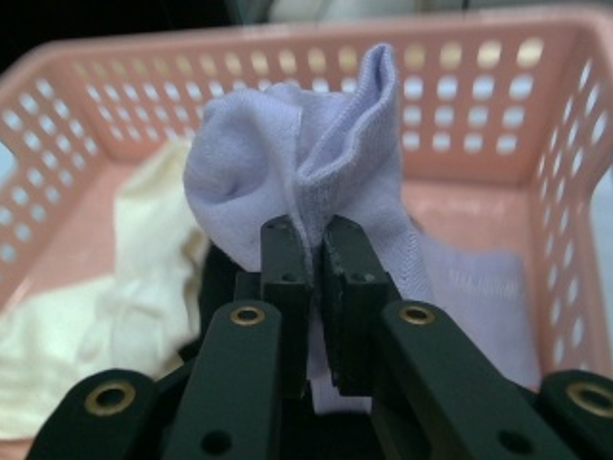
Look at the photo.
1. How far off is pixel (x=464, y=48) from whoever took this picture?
180 millimetres
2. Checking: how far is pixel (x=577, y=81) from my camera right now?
165 millimetres
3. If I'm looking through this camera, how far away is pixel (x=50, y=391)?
186 millimetres
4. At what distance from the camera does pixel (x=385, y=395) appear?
75 millimetres
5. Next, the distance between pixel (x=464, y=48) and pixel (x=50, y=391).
241 millimetres
